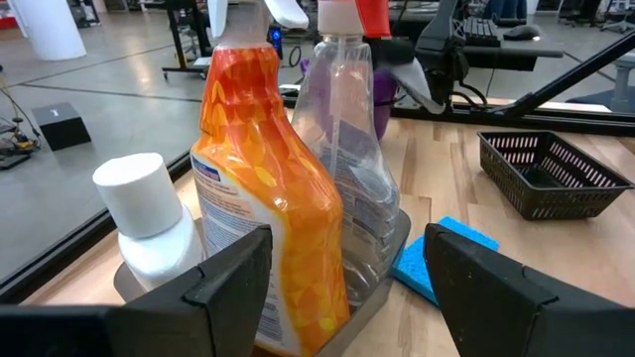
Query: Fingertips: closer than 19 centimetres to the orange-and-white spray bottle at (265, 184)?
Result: Yes
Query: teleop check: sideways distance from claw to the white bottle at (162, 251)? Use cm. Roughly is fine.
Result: Left by 8 centimetres
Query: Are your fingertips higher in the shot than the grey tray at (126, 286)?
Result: Yes
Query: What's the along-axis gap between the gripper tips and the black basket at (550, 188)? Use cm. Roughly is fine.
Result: 23 centimetres
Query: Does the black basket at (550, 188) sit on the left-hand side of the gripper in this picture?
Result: No
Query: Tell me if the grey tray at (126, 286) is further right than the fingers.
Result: No
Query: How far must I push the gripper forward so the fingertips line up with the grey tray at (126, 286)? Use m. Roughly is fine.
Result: 0.09 metres
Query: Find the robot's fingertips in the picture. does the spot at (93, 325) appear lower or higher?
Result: Lower
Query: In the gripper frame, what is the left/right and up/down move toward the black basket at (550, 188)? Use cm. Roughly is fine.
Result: Right by 24 centimetres, down by 7 centimetres
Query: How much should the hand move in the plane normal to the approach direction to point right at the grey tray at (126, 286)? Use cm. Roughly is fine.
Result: Left by 15 centimetres, down by 10 centimetres
